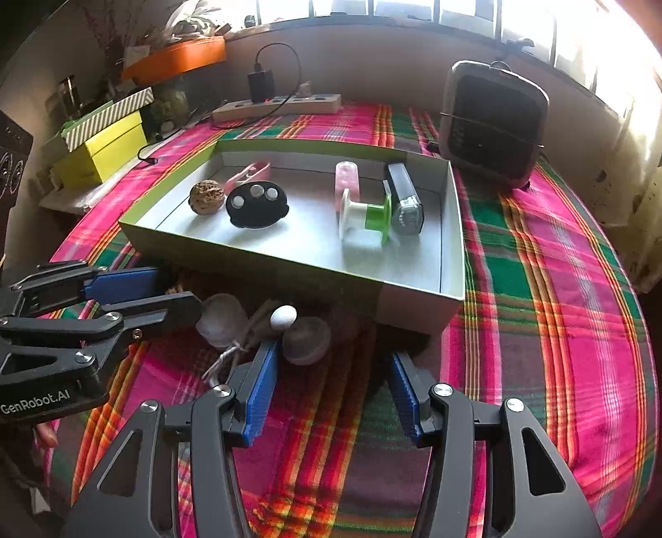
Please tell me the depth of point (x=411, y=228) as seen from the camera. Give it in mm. about 165 millimetres
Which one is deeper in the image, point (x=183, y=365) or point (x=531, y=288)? point (x=531, y=288)
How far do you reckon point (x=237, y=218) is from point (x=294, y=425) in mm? about 137 millimetres
